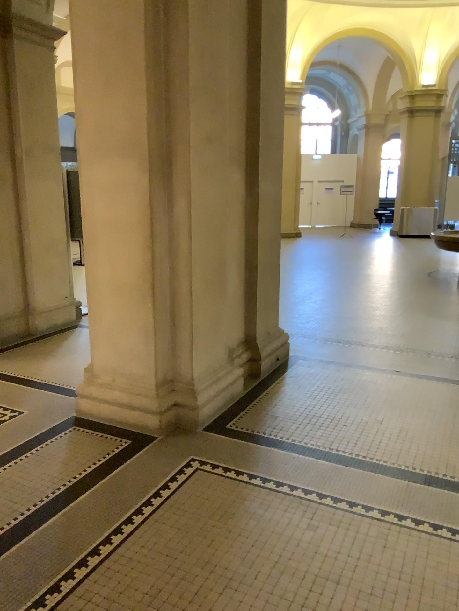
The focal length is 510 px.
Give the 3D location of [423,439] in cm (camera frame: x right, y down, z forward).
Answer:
(122, 89, 319)

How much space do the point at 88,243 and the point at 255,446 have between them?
1.74m

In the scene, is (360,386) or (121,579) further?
(360,386)

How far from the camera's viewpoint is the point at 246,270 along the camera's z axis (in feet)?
14.2

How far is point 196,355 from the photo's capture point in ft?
11.4

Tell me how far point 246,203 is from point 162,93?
1.28 metres

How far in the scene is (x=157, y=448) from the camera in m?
3.10

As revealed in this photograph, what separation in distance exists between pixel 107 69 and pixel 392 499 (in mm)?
2909

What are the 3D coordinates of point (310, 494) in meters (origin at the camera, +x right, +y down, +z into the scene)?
(0.43, 1.01, 2.62)

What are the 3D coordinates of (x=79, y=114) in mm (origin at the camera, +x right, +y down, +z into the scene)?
(-952, -1174, 3221)

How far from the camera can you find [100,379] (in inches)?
140

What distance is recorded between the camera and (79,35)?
10.2ft

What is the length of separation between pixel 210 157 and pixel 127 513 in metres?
2.27

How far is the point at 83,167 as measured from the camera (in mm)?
3281

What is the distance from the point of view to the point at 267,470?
112 inches

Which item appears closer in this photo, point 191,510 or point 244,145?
point 191,510

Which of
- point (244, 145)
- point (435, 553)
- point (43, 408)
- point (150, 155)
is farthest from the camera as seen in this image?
point (244, 145)

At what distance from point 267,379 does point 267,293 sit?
2.58 feet

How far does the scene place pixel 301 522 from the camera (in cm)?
240

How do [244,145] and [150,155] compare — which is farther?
[244,145]

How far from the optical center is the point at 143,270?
325 cm

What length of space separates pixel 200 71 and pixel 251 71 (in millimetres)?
912

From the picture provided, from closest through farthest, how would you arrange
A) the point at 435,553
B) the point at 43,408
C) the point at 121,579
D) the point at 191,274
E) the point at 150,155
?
the point at 121,579, the point at 435,553, the point at 150,155, the point at 191,274, the point at 43,408
